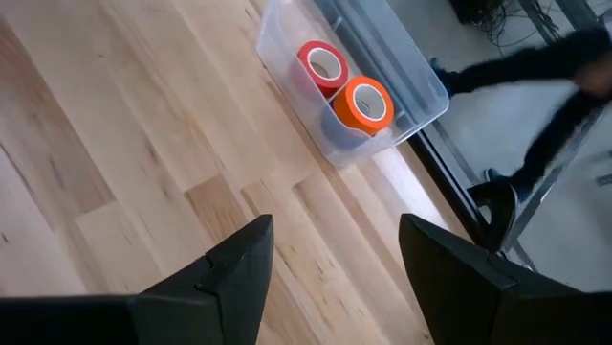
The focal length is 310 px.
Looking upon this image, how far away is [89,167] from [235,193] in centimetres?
11.7

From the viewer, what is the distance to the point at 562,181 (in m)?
2.32

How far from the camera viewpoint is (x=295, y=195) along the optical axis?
314 millimetres

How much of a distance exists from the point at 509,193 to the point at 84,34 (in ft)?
1.65

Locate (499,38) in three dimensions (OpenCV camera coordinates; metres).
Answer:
(1.527, -1.094, 2.482)

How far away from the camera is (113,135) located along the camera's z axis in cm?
25.6

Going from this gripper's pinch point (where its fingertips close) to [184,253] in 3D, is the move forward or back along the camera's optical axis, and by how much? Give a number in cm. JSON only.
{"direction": "forward", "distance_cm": 14.3}

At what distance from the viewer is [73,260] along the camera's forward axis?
0.22 metres

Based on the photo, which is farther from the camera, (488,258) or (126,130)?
(126,130)

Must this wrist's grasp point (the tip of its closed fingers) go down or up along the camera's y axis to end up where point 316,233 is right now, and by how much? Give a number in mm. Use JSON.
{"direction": "down", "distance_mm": 41}

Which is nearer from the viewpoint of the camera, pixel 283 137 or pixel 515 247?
pixel 283 137

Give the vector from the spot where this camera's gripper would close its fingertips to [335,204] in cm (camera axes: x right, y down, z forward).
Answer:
(1.5, 1.4, 22.3)

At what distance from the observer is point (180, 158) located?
0.901 ft

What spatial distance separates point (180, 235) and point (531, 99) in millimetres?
2999

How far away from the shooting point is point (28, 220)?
21.4cm

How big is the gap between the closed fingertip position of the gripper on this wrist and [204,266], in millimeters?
53

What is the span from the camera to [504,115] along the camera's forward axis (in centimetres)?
223.4

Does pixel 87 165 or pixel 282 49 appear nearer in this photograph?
pixel 87 165

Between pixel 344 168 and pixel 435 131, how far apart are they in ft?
5.37

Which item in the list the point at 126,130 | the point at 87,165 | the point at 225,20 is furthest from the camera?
the point at 225,20

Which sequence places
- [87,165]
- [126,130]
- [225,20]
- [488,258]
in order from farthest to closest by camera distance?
[225,20], [126,130], [87,165], [488,258]

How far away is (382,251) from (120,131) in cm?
28.0

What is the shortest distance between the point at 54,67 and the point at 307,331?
0.31 m

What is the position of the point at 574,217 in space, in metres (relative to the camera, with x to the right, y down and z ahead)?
(1.922, 0.316, 2.234)

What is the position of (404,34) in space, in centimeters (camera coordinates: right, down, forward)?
(10.7, -15.8, 35.0)

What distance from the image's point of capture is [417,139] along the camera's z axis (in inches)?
15.79

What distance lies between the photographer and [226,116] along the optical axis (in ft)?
1.01
